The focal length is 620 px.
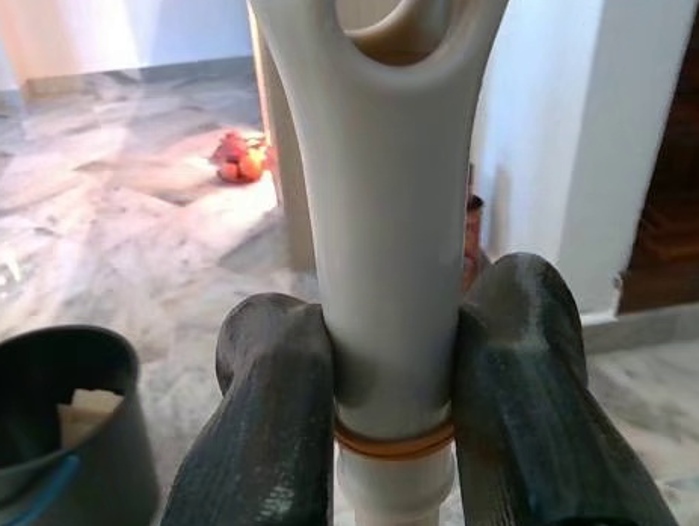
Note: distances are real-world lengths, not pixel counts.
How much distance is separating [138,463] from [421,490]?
86.5 cm

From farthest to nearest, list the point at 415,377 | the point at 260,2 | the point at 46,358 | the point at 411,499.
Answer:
the point at 46,358 > the point at 411,499 > the point at 415,377 > the point at 260,2

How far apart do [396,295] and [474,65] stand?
0.098 ft

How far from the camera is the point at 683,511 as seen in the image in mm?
923

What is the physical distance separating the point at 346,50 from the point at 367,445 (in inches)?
2.42

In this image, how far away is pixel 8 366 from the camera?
925 millimetres

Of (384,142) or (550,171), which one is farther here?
(550,171)

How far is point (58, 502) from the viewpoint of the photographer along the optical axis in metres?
0.772

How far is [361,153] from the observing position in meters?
0.069

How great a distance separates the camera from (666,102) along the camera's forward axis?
96.3 cm

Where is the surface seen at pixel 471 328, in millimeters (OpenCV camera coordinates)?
(18, 10, 90)

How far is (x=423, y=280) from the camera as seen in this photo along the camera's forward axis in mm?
82

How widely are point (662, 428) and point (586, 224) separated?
1.248ft

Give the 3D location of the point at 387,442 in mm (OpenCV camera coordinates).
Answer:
(6, 28, 96)

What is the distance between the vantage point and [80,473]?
0.771m

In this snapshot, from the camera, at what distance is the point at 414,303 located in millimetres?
82

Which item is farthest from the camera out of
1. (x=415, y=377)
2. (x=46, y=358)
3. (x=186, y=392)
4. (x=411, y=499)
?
(x=186, y=392)

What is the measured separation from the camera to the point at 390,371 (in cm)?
8.7

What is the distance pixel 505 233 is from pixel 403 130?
128.4cm

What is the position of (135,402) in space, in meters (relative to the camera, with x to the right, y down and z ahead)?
(-0.296, 0.193, 0.840)

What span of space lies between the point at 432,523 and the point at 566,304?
0.171 ft

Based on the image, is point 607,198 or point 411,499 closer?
point 411,499

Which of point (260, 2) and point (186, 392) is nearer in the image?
point (260, 2)
